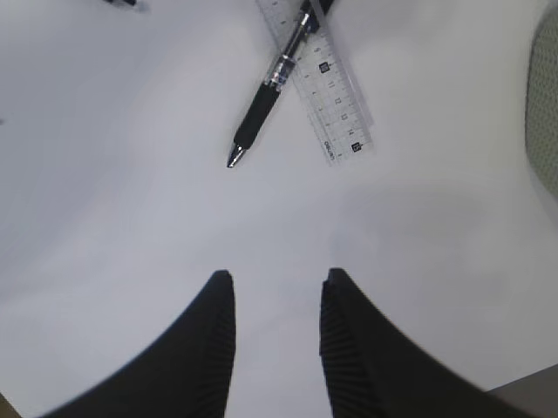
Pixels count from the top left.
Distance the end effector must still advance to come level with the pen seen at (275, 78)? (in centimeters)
14.2 centimeters

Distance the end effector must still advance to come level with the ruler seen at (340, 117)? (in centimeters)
14.2 centimeters

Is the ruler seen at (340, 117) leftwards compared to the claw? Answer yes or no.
no

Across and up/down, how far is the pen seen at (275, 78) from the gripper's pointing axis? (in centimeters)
right: 0.3 centimeters; up: 3.3 centimeters

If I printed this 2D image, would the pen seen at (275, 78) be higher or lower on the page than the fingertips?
higher

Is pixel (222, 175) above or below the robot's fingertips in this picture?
above

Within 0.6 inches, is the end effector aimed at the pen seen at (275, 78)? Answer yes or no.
no

